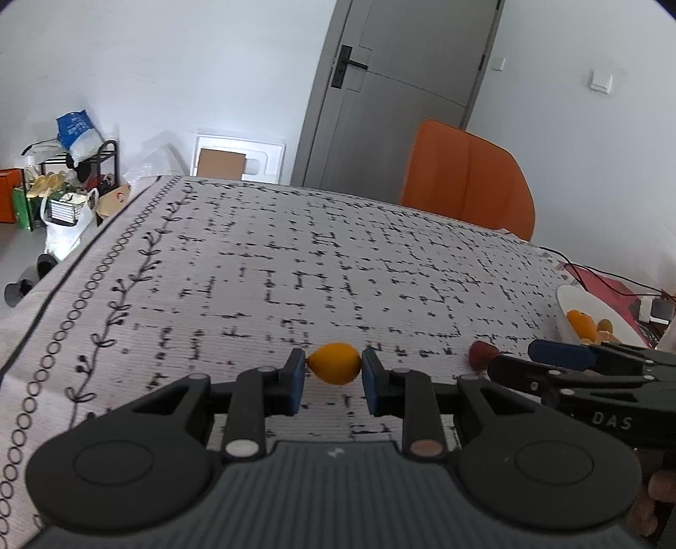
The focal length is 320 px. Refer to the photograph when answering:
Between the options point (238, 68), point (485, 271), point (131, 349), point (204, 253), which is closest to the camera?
point (131, 349)

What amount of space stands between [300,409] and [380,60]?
5.492ft

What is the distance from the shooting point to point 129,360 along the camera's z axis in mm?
152

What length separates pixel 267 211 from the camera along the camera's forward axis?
35.4 centimetres

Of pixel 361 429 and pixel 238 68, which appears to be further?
pixel 238 68

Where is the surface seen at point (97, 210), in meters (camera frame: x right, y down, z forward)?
(-1.165, -0.350, 1.187)

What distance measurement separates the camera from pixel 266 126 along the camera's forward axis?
145.3 centimetres

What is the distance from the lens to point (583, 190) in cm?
85.0

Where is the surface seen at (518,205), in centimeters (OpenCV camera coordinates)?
(53.4, -22.2, 78.7)

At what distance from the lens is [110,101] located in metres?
1.159

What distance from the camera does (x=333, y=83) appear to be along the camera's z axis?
1.355 meters

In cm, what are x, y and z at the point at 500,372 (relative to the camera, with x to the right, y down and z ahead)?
(10.2, 5.6, 17.0)

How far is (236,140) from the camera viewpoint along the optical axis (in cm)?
144.4

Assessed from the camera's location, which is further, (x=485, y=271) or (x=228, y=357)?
(x=485, y=271)

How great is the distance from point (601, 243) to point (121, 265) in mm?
1225

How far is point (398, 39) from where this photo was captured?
4.053 feet

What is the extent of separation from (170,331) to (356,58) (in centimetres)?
161.3

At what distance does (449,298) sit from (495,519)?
0.883 ft

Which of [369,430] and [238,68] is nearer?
[369,430]

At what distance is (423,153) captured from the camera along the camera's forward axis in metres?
0.651

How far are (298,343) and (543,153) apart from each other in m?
1.363

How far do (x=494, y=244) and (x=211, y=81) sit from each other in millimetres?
1513

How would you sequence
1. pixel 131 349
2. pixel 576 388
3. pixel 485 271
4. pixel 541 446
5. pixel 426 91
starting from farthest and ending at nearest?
pixel 426 91
pixel 485 271
pixel 131 349
pixel 576 388
pixel 541 446
